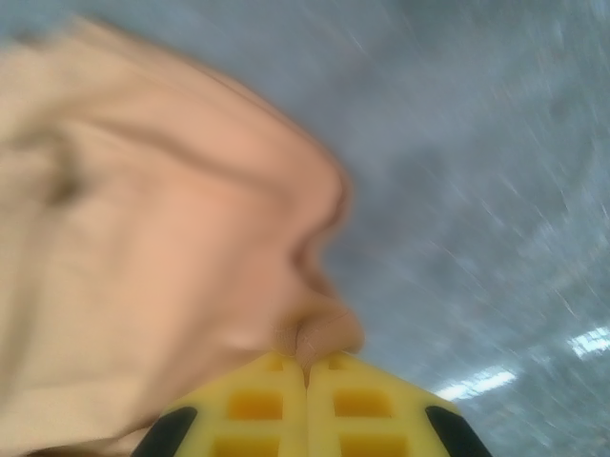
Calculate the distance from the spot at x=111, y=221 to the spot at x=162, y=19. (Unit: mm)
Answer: That's roughly 128 mm.
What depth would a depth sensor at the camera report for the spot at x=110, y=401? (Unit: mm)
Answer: 255 mm, roughly.
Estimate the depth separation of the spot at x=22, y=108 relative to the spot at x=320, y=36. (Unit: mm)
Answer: 41 mm, approximately.
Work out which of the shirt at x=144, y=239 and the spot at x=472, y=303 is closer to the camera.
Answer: The nearer one is the spot at x=472, y=303.
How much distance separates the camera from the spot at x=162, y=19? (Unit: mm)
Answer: Approximately 222 mm.
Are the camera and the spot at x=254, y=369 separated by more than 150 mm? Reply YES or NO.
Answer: NO.
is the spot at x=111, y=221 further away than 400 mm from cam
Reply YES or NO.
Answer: NO.
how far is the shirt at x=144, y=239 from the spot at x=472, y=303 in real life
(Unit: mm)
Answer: Estimated: 199 mm.
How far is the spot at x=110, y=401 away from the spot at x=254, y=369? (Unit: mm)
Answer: Estimated: 236 mm.
